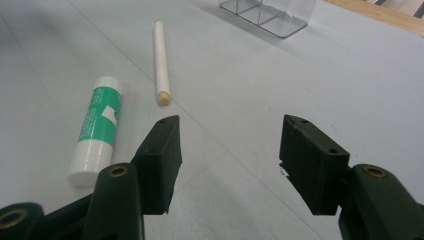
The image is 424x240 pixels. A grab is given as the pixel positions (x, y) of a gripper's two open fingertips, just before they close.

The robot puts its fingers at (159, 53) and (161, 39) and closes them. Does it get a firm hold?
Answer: No

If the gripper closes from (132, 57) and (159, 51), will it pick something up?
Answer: No

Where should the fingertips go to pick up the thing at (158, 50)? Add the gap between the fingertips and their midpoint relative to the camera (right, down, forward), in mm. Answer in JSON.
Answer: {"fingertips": [[146, 61], [176, 57]], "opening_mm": 35, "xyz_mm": [-57, -69, 250]}

